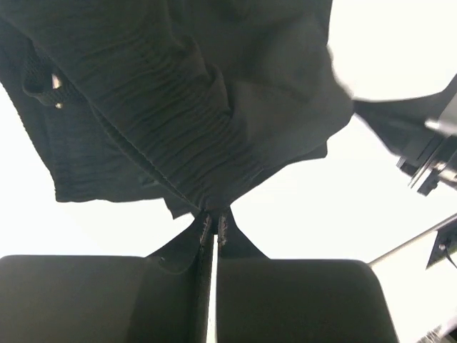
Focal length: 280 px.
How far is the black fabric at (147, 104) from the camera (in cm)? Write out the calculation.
Physical size ≈ 27.6 cm
Opposite edges: (33, 104), (350, 104)
Size in pixels = 350 - 33 = 317 px
Depth = focal length × physical size / size in pixels = 280 × 27.6 / 317 = 24.4 cm
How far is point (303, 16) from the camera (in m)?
0.25
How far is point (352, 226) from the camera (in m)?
0.44
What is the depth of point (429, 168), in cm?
19.2
